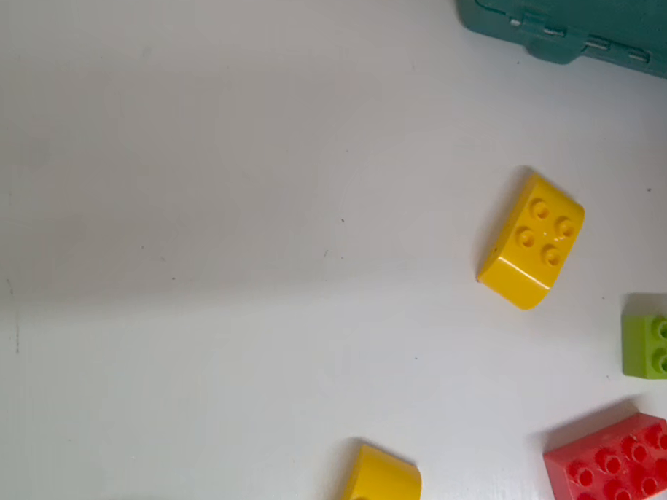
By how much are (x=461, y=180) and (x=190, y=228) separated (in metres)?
0.138

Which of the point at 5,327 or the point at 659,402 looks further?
the point at 659,402

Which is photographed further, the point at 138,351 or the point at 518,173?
the point at 518,173

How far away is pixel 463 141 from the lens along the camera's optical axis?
0.848 feet

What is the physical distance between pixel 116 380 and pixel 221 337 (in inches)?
1.90

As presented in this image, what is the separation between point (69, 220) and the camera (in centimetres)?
23.4

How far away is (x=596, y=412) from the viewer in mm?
248

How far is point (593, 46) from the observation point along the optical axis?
24.3 cm

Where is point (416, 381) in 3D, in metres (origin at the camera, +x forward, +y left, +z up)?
(0.241, -0.043, -0.063)

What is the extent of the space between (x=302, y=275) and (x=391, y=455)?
0.094 metres

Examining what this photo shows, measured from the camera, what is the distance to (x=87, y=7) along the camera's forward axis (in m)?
0.247

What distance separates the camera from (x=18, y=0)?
0.245 m

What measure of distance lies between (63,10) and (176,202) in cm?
9.8

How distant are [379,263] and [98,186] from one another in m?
0.135

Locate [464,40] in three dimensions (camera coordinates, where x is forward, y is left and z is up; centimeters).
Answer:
(26.6, -7.3, 10.6)

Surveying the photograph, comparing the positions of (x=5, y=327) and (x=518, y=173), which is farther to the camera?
(x=518, y=173)

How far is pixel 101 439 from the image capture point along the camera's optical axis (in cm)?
22.4

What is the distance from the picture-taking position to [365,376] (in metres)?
0.238

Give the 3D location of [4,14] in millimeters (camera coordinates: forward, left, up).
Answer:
(243, 148, 99)

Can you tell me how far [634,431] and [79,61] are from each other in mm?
319

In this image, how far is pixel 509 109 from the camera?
264 mm
